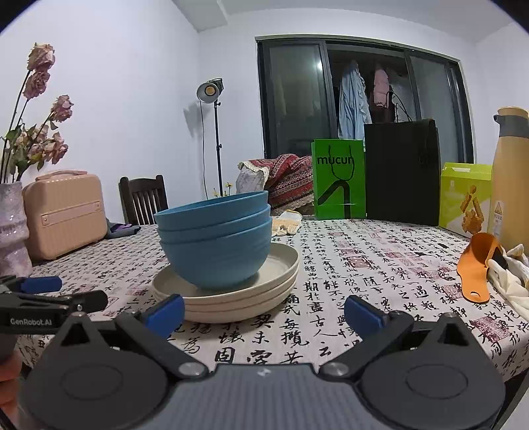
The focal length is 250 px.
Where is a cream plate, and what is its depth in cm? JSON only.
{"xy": [241, 314], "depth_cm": 23.7}
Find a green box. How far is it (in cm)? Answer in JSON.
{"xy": [339, 166], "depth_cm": 75.6}
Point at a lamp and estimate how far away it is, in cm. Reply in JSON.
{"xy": [210, 90], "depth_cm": 167.8}
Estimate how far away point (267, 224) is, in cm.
28.3
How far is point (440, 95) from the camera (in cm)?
182.9
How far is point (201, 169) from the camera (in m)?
2.107
